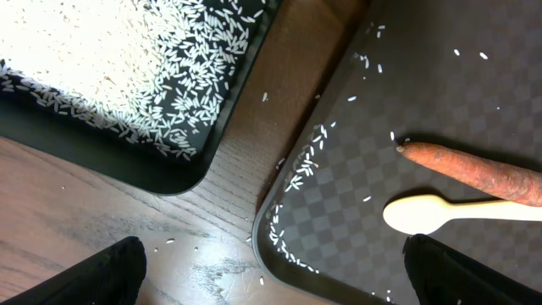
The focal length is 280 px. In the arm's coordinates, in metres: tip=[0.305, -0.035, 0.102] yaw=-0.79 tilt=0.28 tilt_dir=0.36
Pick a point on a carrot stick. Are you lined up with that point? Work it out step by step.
Carrot stick: at (511, 182)
Spot straight below the gripper: (254, 168)
Gap right in the image: about 0.196 m
Gap up in the image: about -0.010 m
Image right, in the arm's axes = (cos(yaw), sin(yaw)) = (cos(-0.79), sin(-0.79)) = (0.704, -0.710)
Image up, in the arm's axes = (-sin(yaw), cos(yaw)) = (0.710, 0.704)
Move = gap right * image right + gap up * image up = 0.196 * (0.704, -0.710) + (-0.010) * (0.710, 0.704) = (0.131, -0.146) m
Target = tip + move = (0.305, -0.035) + (0.131, -0.146) = (0.436, -0.181) m
Distance to move = sqrt(0.131^2 + (-0.146)^2) = 0.196 m
Lined up (within 0.02 m)? 0.196 >= 0.02, so no
